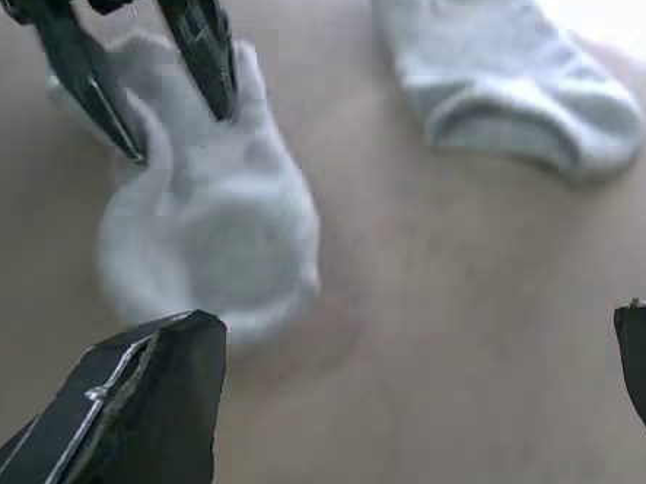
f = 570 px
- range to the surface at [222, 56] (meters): 0.21
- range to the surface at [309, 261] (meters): 0.18
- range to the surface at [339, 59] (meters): 0.24
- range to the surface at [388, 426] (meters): 0.14
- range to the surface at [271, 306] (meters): 0.17
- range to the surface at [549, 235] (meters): 0.17
